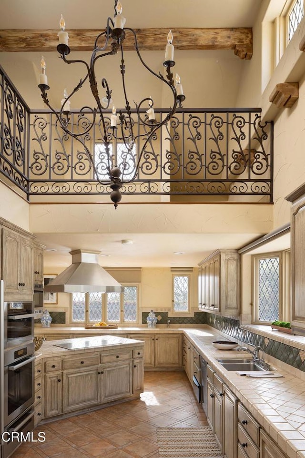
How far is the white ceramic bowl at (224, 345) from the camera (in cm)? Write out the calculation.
Endpoints: (212, 345), (238, 345)
True size ≈ 36.4 cm
Apparent size = 238 - 212 = 26 px
Focal length ≈ 390 px
Distance from the camera = focal length × true size / apparent size = 390 × 36.4 / 26 = 546.0 cm
